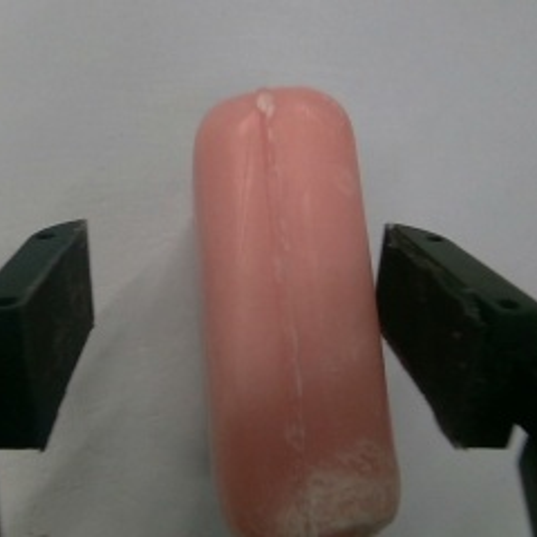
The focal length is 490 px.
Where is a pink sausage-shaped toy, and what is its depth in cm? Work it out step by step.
Location: (300, 428)
Edge pixels: (206, 326), (375, 304)
Size in the image = √((375 − 206)² + (326 − 304)²) = 170 px
True size ≈ 2.7 cm
Distance from the camera = focal length × true size ÷ size in the image = 490 × 2.7 ÷ 170 = 7.8 cm
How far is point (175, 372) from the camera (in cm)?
12.7
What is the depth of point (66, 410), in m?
0.125
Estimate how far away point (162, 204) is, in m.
0.136
